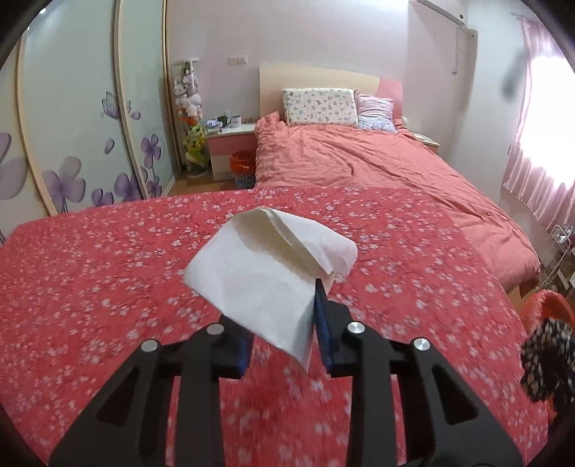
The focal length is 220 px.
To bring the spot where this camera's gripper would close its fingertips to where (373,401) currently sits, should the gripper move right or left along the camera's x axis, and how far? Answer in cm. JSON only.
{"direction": "right", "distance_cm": 2.3}

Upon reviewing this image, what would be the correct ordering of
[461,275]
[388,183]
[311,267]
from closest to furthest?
[311,267] → [461,275] → [388,183]

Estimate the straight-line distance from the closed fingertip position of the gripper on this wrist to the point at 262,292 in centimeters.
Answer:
5.1

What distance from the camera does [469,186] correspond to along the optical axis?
3.305 ft

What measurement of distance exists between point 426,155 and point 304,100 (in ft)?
3.43

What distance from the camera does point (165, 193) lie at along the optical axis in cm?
164.0

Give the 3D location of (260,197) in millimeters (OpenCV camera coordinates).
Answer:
(-39, -56, 325)

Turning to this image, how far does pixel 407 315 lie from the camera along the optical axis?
176 millimetres

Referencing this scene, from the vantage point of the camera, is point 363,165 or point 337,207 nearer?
point 337,207

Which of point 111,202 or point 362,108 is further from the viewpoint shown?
point 362,108

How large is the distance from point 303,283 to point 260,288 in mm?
20

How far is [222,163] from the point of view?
67.20 inches

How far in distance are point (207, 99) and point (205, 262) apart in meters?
2.05

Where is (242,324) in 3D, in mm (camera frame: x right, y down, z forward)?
(-16, 32, 72)

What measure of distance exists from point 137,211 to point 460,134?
3.17 meters

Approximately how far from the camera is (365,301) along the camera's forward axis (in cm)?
19.2

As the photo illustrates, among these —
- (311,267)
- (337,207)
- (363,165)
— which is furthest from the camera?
(363,165)

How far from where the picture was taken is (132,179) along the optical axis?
1.15 metres

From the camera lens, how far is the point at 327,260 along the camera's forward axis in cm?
10.6

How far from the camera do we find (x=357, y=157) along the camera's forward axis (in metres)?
1.18

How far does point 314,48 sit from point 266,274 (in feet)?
6.99

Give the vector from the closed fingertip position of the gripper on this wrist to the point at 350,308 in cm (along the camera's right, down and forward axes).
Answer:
(5.7, 3.1, 5.6)

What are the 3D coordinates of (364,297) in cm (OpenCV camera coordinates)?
(7.4, 5.9, 19.5)

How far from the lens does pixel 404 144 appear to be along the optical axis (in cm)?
143.6

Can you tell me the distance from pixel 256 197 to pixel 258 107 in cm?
178.6

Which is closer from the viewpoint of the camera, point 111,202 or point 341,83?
point 111,202

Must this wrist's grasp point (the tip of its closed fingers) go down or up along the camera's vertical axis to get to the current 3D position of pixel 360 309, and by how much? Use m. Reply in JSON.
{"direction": "down", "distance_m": 0.033}
